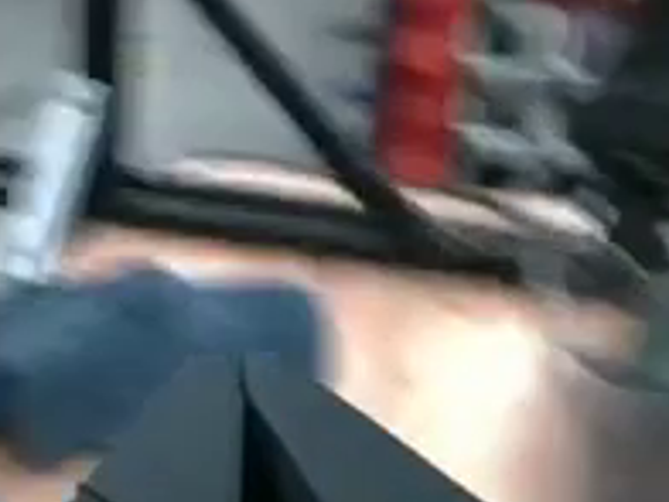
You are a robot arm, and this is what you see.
(1) Need depth of point (609, 5) from the camera.
Solution: roughly 217.4 cm
(2) Is point (110, 370) nearer than 100 cm to the camera or not?
Solution: yes
(3) What's the z-distance of point (134, 411) from the camera?
Solution: roughly 50.5 cm
(4) What's the range from the camera to point (18, 312)?
Solution: roughly 55.4 cm
(5) Range to point (107, 39)?
Solution: roughly 71.6 cm
